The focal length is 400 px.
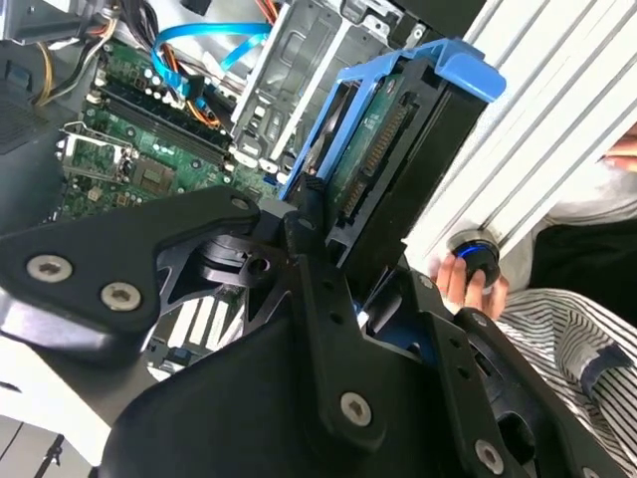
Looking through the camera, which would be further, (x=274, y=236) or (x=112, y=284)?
(x=274, y=236)

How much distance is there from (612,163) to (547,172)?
0.152 meters

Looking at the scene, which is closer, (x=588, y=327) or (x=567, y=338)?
(x=588, y=327)

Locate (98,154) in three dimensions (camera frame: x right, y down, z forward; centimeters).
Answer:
(-24.5, -9.2, 44.0)

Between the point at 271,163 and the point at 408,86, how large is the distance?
19.5 cm

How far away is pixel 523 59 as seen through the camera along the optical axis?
40.8cm

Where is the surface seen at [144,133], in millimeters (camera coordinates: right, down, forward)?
(-187, -112, 427)

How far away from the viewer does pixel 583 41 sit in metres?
0.398

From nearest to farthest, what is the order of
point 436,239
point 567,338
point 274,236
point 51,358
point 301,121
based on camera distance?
point 51,358 → point 274,236 → point 301,121 → point 436,239 → point 567,338

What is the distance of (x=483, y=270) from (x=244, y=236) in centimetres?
44.2

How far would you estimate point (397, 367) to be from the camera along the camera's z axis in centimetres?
8.4

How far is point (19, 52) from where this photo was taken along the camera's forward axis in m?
0.392

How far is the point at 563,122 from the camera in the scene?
1.451ft

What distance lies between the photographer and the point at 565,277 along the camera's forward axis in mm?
764

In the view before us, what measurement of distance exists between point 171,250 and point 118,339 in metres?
0.027

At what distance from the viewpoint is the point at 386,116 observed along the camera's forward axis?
0.116 m

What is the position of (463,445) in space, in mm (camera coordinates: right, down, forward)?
(25, 35, 66)

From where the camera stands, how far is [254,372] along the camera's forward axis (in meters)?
0.070

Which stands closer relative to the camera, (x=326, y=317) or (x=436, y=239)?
(x=326, y=317)

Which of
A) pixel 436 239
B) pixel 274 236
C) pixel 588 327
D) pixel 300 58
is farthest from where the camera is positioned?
pixel 588 327

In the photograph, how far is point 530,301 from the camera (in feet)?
2.615

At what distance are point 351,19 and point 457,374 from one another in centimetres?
23.4

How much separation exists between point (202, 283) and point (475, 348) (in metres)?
0.078
